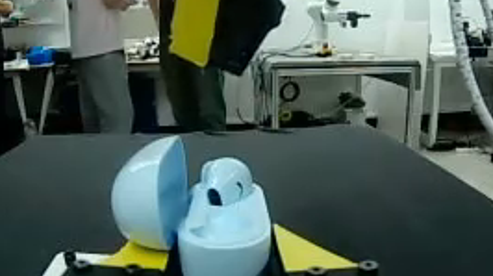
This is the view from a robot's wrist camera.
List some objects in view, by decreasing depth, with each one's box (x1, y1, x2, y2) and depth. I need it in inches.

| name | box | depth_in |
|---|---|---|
| white workbench | [4, 57, 159, 133] | 99.4 |
| white workbench | [254, 54, 423, 146] | 91.6 |

